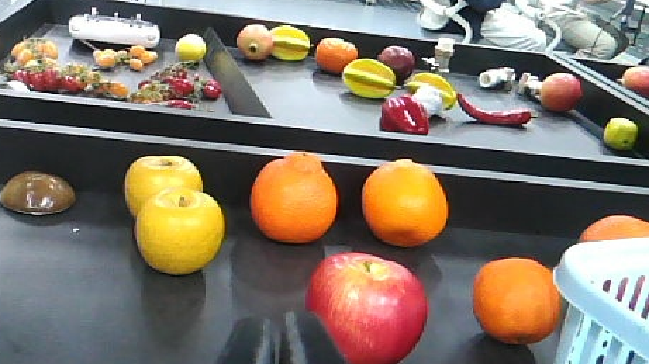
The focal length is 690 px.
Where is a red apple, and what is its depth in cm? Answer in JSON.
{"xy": [370, 302], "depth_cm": 52.1}
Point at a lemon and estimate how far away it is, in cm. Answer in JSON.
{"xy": [189, 48], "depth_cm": 134.5}
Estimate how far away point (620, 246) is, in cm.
47.8
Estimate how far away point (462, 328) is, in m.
0.64
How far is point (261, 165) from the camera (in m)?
0.79
